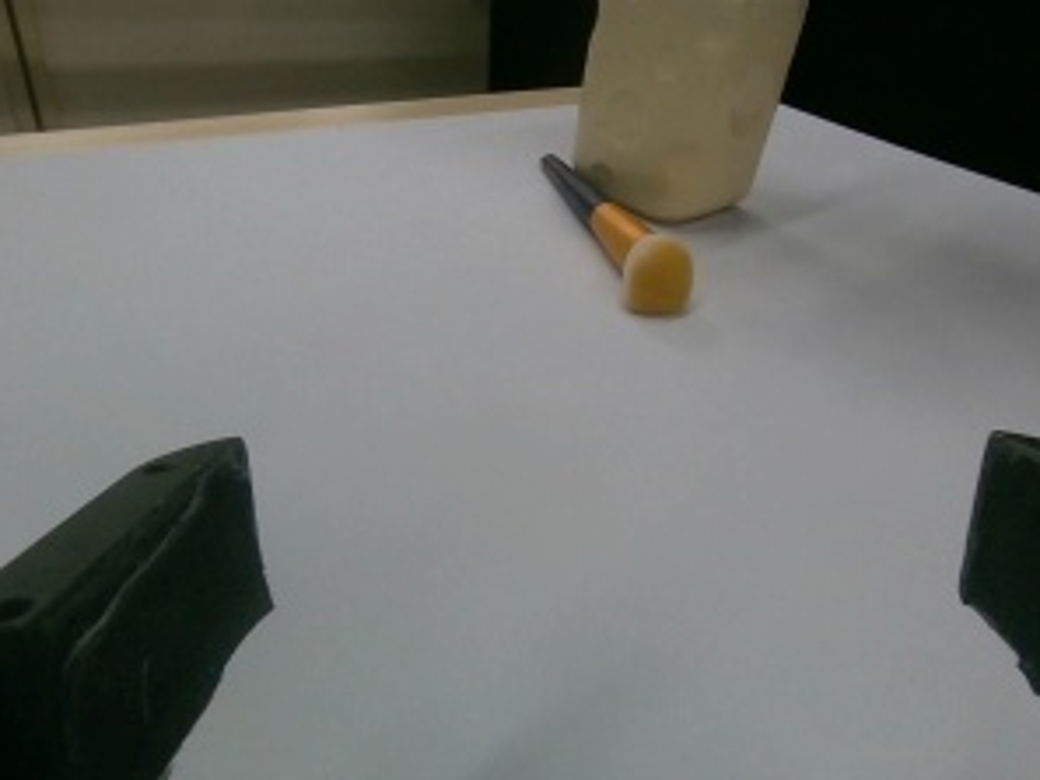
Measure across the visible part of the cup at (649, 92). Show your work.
Actual size ≈ 9.7 cm
Opposite edges: (582, 79), (771, 116)
Size in pixels = sqrt((771 - 582)^2 + (116 - 79)^2) = 193 px
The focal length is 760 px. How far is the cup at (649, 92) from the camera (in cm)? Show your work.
Distance from the camera = focal length * actual size / size in pixels = 760 * 9.7 / 193 = 38.2 cm
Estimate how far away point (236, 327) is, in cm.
26.5
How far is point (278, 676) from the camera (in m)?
0.160
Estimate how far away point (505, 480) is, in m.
0.220
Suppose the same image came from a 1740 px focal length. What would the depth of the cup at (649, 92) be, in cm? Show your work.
Distance from the camera = focal length * actual size / size in pixels = 1740 * 9.7 / 193 = 87.5 cm
